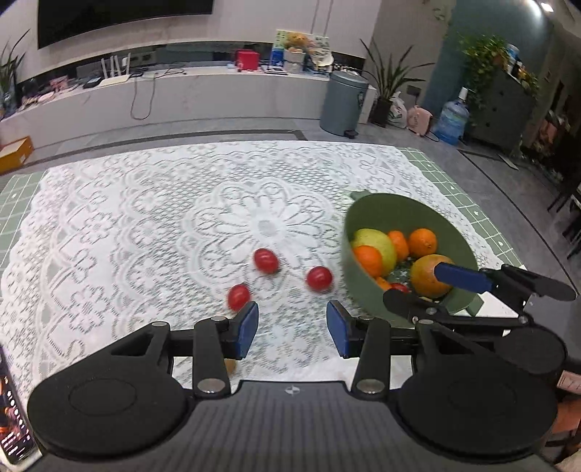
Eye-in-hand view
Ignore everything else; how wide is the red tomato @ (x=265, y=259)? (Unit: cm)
2.8
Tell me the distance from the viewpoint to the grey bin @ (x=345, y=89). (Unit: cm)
143.9
